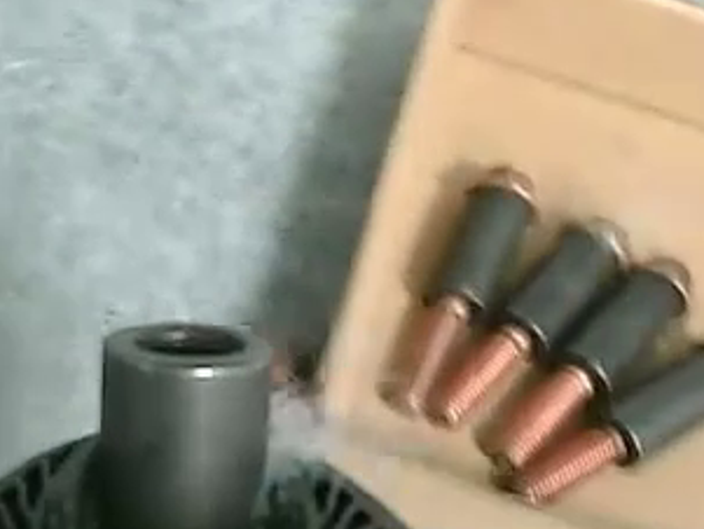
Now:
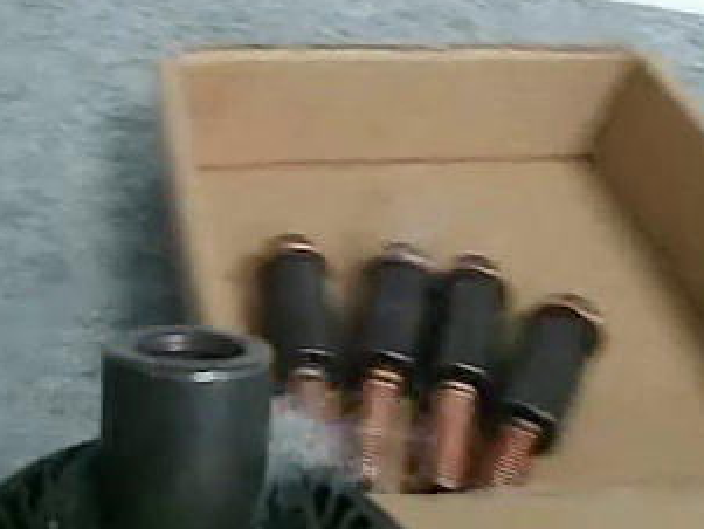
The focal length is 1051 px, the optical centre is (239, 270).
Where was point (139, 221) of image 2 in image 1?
[356, 121]
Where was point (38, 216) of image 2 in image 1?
[261, 97]
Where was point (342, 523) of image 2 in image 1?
on the gripper
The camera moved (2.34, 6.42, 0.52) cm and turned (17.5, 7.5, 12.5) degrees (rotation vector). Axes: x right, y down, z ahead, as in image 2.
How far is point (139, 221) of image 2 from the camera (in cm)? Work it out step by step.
In image 1: (356, 121)
Lens distortion: small
Corrected for the turn = (356, 121) rotated by (-17.5, -7.5, -12.5) degrees = (218, 436)
Parallax in y = 436 - 221 = 215 px
Pixels from centre = 436 - 270 = 166 px
Depth = (focal length * move down - pixels from centre * move ahead) / parallax = (1051 * 6.42 - 166 * 0.52) / 215 = (6747.42 - 86.32) / 215 = 6661.1 / 215 = 31.0 cm
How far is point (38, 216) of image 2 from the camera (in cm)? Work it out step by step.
In image 1: (261, 97)
Lens distortion: small
Corrected for the turn = (261, 97) rotated by (-17.5, -7.5, -12.5) degrees = (120, 433)
Parallax in y = 433 - 216 = 217 px
Pixels from centre = 433 - 270 = 163 px
Depth = (focal length * move down - pixels from centre * move ahead) / parallax = (1051 * 6.42 - 163 * 0.52) / 217 = (6747.42 - 84.76) / 217 = 6662.66 / 217 = 30.7 cm
